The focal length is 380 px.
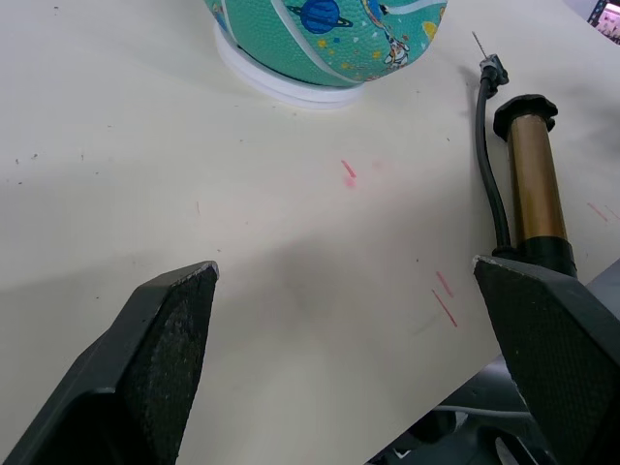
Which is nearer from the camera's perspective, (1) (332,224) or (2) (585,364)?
(2) (585,364)

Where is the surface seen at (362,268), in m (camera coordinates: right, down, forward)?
(0.028, 0.019, 0.199)

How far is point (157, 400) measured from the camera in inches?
2.52

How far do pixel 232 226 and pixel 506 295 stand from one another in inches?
5.25

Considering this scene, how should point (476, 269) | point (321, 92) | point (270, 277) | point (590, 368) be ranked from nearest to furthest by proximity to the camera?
1. point (590, 368)
2. point (476, 269)
3. point (270, 277)
4. point (321, 92)

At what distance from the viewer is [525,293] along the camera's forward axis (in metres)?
0.079

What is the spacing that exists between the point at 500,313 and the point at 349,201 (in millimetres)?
140

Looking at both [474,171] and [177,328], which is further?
[474,171]

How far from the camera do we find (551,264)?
21.1 centimetres

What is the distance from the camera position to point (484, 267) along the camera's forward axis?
100mm

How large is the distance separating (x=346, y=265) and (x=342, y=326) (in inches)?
1.33

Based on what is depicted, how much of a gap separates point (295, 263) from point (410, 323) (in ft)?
0.214

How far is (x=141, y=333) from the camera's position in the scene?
0.062m

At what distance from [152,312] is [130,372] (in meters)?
0.012

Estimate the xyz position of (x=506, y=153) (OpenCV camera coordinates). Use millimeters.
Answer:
(159, -64, 306)

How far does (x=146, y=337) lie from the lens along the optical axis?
0.062 m

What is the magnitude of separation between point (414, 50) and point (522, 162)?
11.2cm

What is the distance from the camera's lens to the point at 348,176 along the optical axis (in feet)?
0.770

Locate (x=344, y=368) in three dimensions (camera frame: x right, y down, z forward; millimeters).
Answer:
(15, 59, 166)

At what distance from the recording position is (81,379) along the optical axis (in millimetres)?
56

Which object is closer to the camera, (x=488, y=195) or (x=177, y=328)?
(x=177, y=328)

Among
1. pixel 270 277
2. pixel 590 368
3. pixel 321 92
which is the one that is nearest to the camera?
pixel 590 368

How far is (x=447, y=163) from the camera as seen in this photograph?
0.922ft
